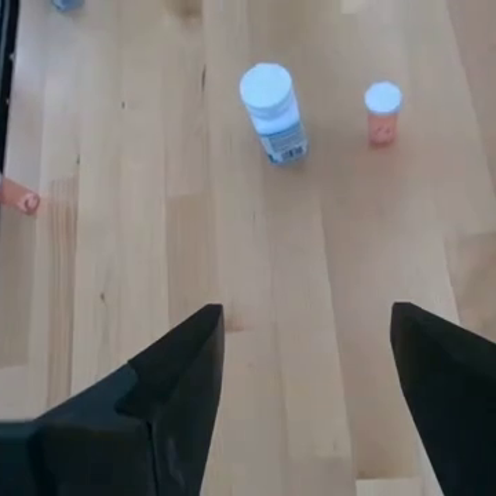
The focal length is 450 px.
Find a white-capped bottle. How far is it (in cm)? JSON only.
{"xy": [265, 83], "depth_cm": 33.3}
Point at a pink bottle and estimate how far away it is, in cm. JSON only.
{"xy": [385, 94], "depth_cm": 33.3}
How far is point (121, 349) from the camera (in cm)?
39.0
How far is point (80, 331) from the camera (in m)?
0.403
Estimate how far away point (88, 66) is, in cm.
48.8
